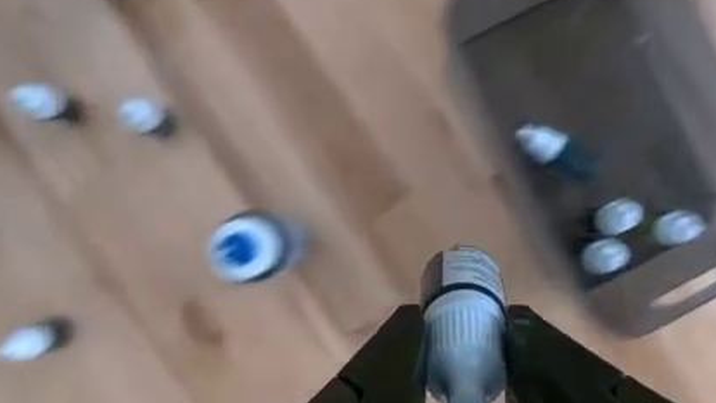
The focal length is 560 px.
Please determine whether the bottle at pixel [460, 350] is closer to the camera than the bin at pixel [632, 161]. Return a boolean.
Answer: True
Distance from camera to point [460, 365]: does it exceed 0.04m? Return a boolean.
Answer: True
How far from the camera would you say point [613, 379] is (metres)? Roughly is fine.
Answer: Point [613, 379] appears at a camera distance of 0.07m.
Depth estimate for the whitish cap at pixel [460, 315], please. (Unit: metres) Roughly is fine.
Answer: The whitish cap at pixel [460, 315] appears at a camera distance of 0.10m.
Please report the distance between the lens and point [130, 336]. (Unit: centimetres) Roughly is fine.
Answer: From where the picture was taken, point [130, 336] is about 35cm away.
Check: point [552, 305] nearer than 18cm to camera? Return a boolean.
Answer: False
